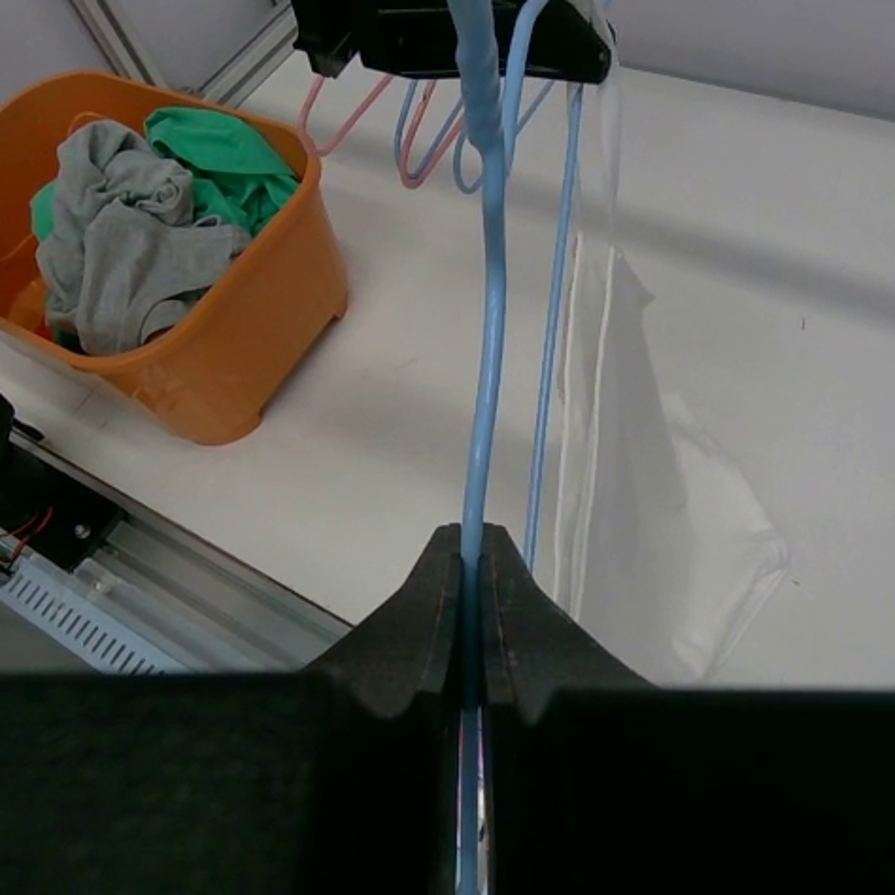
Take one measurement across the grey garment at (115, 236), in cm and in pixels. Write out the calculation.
Real size ≈ 16.7 cm
Endpoints: (48, 308), (181, 167)
Size in pixels = √((181 - 48)² + (308 - 167)²) = 194 px
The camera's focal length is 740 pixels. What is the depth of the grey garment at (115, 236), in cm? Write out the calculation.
Distance from the camera = focal length × real size / size in pixels = 740 × 16.7 / 194 = 63.7 cm
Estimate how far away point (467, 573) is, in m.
0.12
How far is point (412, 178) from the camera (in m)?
0.80
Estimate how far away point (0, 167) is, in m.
0.73
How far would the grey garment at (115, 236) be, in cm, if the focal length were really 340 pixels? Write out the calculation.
Distance from the camera = focal length × real size / size in pixels = 340 × 16.7 / 194 = 29.3 cm
